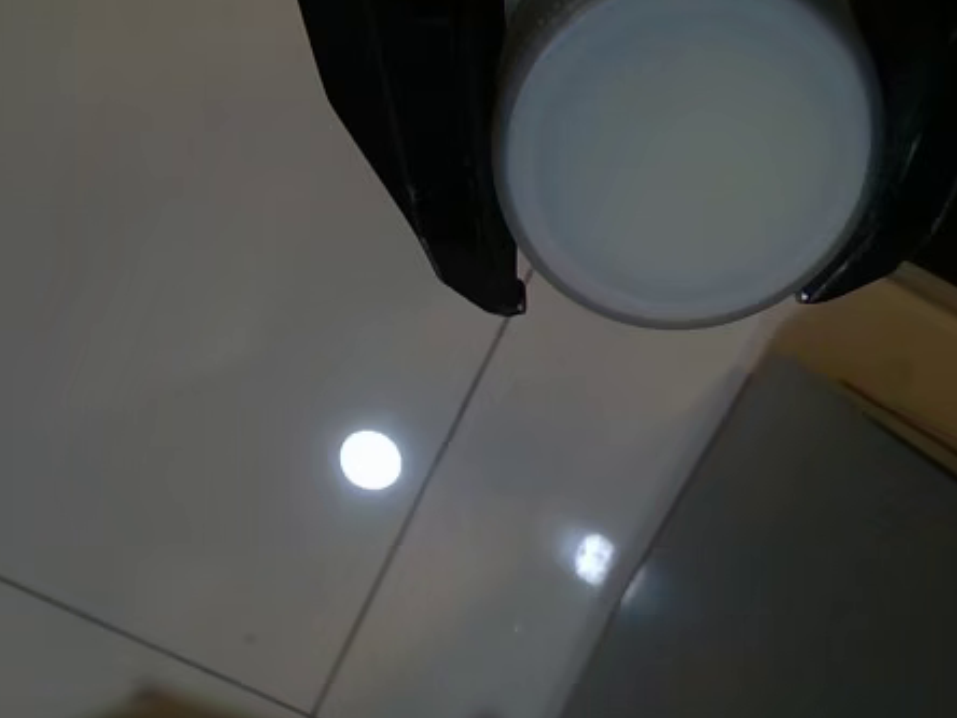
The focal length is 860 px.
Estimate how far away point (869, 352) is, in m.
0.762
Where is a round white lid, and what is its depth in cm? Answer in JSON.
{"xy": [684, 156], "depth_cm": 7.6}
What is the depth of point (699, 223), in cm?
8.0
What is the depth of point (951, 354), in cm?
77.1
